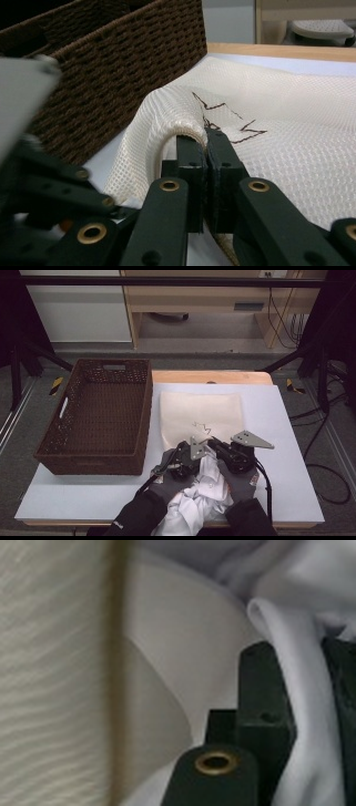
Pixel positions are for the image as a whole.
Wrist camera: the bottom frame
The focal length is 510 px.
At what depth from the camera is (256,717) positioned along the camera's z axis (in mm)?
78

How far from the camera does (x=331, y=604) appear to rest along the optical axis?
3.56 inches

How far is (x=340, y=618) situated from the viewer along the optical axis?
0.091 m

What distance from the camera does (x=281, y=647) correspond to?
8.9cm

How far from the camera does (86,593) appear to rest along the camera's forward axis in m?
0.099

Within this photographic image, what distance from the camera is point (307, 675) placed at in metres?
0.083

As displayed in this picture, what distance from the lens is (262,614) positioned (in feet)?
0.313

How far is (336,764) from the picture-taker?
7.6 cm
